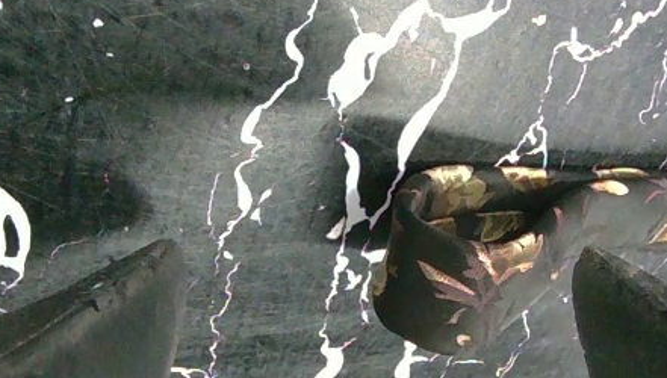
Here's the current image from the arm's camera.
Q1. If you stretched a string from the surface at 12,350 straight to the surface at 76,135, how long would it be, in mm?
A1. Around 67 millimeters.

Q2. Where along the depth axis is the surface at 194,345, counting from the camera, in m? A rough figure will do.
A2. About 0.19 meters from the camera.

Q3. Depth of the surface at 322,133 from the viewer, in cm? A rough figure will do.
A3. The camera is 17 centimeters from the surface at 322,133.

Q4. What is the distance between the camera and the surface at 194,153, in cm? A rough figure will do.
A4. Depth: 16 centimeters.

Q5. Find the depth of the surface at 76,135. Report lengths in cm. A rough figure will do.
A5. Approximately 14 centimeters.

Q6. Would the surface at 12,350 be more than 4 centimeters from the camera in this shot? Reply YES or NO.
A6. YES

